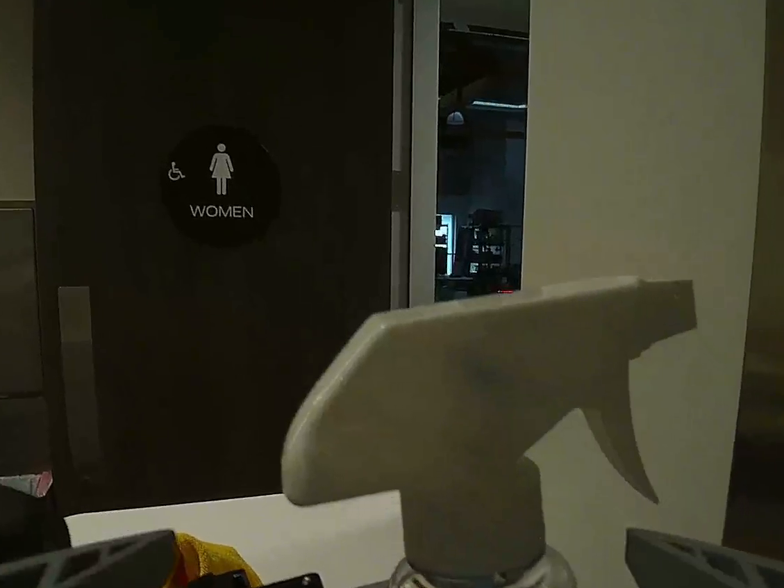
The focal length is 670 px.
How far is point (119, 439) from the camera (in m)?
1.747
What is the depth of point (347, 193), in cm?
181.7
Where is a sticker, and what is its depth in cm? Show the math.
Pixel: (219, 178)
Opposite edges: (160, 186), (280, 186)
Size in the image = 280 − 160 = 120 px
Physical size ≈ 30.2 cm
Distance = focal length × physical size ÷ size in the image = 670 × 30.2 ÷ 120 = 168.6 cm
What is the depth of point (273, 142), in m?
1.725
